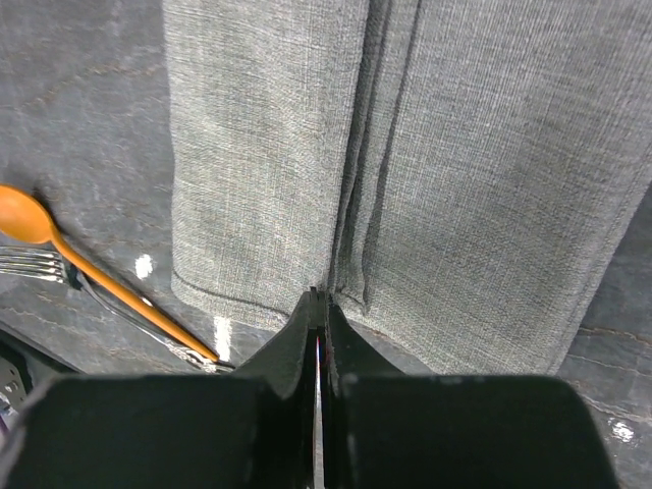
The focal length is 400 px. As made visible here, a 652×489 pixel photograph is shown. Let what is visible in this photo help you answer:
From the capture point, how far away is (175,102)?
16.0cm

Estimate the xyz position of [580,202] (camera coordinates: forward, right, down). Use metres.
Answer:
(0.114, 0.074, -0.013)

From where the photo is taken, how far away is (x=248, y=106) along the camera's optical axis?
0.147m

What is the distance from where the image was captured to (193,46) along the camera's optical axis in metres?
0.145

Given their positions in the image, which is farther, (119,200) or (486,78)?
(119,200)

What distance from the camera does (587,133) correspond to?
10.7cm

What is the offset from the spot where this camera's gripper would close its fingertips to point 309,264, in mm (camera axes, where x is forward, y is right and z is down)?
(17, -4, -13)

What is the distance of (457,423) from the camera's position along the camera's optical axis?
32mm

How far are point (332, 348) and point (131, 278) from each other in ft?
0.629

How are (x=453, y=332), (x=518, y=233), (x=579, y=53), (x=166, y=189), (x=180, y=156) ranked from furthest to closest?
(x=166, y=189)
(x=180, y=156)
(x=453, y=332)
(x=518, y=233)
(x=579, y=53)

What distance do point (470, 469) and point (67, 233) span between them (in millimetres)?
282

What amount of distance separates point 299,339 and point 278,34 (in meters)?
0.098

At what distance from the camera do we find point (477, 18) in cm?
10.8

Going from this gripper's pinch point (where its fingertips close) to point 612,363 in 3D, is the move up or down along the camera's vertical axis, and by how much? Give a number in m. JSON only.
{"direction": "down", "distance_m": 0.020}

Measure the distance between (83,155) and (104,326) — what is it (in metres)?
0.128

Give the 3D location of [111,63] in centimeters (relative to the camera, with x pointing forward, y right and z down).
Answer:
(17.8, -9.6, -8.2)

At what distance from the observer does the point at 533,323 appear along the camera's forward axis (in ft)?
0.437

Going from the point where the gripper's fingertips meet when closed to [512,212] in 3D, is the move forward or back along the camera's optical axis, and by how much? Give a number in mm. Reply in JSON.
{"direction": "back", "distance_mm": 25}

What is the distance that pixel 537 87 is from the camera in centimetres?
10.8

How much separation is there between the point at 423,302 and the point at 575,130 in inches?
2.94

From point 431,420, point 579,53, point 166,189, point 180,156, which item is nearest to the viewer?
point 431,420

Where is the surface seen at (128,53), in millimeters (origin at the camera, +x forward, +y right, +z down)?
(172, -85, -84)

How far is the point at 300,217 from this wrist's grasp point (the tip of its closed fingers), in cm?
3.3

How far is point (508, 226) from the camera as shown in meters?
0.126

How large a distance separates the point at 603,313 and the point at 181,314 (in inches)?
8.08

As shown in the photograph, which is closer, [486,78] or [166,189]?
[486,78]
